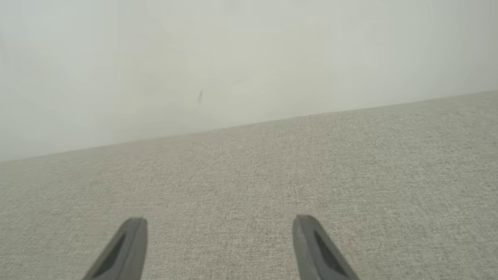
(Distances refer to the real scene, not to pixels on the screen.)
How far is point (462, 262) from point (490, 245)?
0.02m

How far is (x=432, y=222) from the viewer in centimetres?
20.3

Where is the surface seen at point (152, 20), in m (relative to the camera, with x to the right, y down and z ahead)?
(-0.132, -0.160, 0.538)

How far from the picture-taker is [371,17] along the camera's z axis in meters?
0.52

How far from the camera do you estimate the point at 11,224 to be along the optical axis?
278 millimetres

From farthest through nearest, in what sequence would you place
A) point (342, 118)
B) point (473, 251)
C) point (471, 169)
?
point (342, 118) > point (471, 169) > point (473, 251)

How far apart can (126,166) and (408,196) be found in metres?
0.25

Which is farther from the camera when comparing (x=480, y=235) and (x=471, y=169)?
(x=471, y=169)

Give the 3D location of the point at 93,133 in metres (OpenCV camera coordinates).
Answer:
(-0.252, -0.012, 0.602)

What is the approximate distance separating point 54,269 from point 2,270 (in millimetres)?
42

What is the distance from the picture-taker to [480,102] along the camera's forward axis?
1.175 feet

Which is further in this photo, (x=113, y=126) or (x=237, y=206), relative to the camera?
(x=113, y=126)

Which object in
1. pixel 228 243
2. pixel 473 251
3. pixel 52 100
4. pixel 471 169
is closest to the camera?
pixel 473 251

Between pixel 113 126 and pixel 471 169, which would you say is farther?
pixel 113 126

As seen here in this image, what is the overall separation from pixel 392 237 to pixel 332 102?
14.90 inches

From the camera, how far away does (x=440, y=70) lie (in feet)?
1.74

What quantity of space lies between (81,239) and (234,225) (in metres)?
0.11

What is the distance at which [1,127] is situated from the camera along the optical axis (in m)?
0.61

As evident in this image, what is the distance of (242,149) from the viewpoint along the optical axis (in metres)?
0.34

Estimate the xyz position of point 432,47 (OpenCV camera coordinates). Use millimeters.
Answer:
(243, -118, 521)

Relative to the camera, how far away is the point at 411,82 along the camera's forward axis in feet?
1.77

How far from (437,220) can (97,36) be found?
509 millimetres

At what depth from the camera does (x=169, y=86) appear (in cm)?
56.9
